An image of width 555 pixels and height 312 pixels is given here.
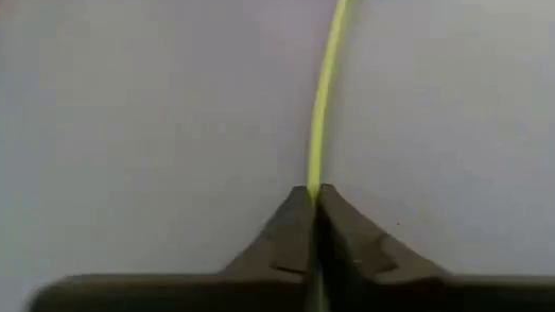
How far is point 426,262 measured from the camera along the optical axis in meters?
0.06

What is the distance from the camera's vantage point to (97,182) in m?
0.08

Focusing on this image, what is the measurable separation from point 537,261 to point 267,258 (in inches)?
2.38

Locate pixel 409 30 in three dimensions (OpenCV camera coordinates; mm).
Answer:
(40, -38, 102)

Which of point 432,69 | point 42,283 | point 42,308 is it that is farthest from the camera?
point 432,69

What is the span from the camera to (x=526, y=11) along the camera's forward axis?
0.352 feet

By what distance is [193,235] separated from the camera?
0.07 metres

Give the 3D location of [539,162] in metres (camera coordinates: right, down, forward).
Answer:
(0.066, 0.002, 0.085)

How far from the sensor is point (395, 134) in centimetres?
8.7

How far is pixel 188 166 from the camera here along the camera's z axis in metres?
0.08

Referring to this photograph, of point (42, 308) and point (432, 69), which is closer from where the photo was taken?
point (42, 308)

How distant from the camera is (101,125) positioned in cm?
8.6

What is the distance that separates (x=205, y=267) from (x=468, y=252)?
0.184 feet

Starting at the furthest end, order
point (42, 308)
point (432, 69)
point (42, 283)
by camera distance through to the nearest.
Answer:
point (432, 69) → point (42, 283) → point (42, 308)

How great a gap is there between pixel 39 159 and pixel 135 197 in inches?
1.03

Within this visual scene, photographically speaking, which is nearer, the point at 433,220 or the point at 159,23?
the point at 433,220

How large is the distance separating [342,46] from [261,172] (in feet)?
0.15

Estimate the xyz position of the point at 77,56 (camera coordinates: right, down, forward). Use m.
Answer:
(-0.056, -0.028, 0.095)

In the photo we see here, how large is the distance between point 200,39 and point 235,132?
3.3 cm

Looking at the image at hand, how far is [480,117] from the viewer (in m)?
0.09

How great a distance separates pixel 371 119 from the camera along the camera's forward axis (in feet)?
0.29

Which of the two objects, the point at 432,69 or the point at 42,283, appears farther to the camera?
the point at 432,69
